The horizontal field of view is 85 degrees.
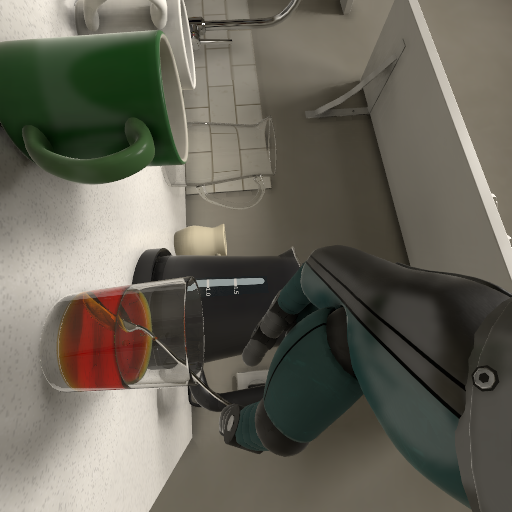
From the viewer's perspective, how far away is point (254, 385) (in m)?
0.569

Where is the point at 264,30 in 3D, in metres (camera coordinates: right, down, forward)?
(0.027, -0.729, 0.901)

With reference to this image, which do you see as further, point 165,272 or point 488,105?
point 488,105

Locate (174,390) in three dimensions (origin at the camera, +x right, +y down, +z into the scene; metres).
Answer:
(-0.137, 0.225, 0.467)

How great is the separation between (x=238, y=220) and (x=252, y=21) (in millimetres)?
589

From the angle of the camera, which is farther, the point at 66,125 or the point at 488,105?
the point at 488,105

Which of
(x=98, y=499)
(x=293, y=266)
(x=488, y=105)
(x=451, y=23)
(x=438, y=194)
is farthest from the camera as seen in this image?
(x=451, y=23)

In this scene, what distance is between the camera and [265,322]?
0.176 metres

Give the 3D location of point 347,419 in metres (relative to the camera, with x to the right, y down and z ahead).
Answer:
(0.191, 0.341, 0.582)

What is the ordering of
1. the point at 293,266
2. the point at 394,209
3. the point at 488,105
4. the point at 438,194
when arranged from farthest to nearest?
the point at 488,105
the point at 394,209
the point at 438,194
the point at 293,266

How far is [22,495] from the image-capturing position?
15.4 centimetres

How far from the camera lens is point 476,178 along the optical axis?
477mm

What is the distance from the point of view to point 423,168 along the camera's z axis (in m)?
0.601

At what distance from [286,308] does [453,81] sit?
107.3 centimetres

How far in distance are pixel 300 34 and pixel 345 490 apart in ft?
4.027

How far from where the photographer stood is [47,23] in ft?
0.696

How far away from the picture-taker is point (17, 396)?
156 millimetres

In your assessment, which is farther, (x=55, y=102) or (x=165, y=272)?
(x=165, y=272)

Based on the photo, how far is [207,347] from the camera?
0.341m

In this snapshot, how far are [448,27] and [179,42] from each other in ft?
3.691

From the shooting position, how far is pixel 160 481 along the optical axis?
0.365 metres

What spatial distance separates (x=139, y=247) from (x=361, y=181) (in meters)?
0.611

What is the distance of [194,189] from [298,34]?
25.34 inches
